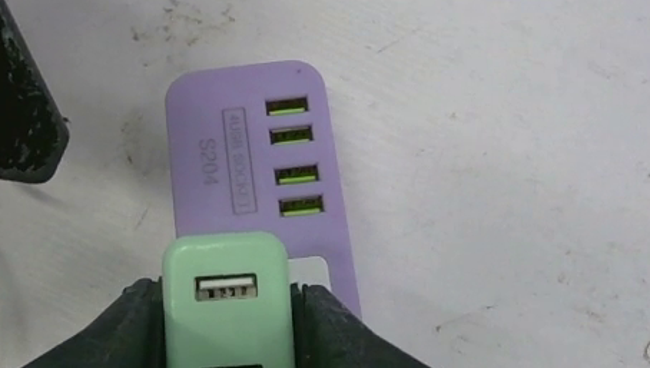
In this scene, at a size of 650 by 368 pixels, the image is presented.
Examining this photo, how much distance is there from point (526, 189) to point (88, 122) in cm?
15.2

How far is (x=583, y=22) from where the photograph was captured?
242mm

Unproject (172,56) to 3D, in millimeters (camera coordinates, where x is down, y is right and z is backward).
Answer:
(-46, -55, -222)

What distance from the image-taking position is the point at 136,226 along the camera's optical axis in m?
0.20

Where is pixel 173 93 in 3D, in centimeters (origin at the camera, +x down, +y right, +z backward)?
(-2.7, -4.6, -18.5)

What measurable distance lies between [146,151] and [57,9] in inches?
2.64

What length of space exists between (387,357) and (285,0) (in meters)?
0.17

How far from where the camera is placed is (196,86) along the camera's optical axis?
0.610ft

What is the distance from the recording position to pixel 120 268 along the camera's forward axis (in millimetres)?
196

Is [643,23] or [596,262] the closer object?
[596,262]

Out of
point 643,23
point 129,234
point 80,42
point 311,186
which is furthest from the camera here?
point 643,23

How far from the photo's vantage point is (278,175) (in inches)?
7.12

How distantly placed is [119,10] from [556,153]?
0.536 ft

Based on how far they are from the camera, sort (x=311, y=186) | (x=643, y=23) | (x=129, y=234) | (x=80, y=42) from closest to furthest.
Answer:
1. (x=311, y=186)
2. (x=129, y=234)
3. (x=80, y=42)
4. (x=643, y=23)

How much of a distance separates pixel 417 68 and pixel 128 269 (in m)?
0.12

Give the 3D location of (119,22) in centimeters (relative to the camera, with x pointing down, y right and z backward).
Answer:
(-6.0, -7.6, -22.4)

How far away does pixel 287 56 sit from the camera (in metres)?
0.23

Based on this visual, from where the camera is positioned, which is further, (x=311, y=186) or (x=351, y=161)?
(x=351, y=161)

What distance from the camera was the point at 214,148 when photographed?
180mm

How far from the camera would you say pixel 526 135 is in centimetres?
22.6

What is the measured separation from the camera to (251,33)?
0.23 m

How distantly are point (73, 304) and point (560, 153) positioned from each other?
0.17 meters
